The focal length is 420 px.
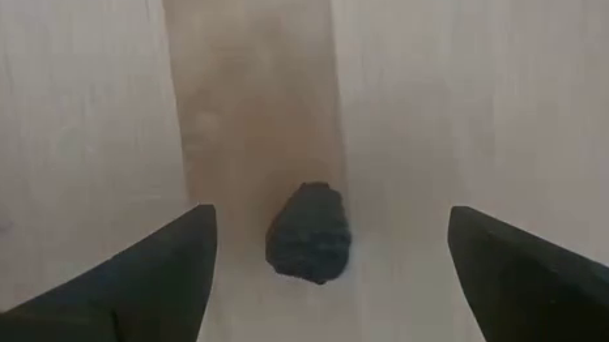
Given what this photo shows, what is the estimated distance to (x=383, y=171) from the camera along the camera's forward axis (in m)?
0.13

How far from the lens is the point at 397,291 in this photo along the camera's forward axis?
0.13m

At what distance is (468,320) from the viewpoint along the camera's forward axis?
0.450ft

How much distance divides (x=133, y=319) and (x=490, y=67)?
11.6 centimetres

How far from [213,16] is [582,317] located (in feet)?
0.35

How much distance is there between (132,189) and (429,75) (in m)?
0.09

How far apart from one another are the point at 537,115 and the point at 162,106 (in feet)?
0.36

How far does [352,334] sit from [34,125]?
0.11 metres

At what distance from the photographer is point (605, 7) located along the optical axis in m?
0.13

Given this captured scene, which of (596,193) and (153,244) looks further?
(596,193)

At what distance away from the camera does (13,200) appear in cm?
11.7

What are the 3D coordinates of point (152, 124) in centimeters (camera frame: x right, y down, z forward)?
(-4.3, -1.3, 11.9)

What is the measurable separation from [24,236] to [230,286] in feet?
0.20

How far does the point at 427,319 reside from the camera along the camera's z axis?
0.445 ft

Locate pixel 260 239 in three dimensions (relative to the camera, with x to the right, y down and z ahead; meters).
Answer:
(-0.013, 0.020, 0.127)

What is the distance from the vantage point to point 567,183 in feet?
0.44

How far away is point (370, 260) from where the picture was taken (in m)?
0.13

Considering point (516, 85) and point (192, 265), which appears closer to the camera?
point (192, 265)

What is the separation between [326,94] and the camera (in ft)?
0.40

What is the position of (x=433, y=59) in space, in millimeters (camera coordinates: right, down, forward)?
(37, -33, 125)
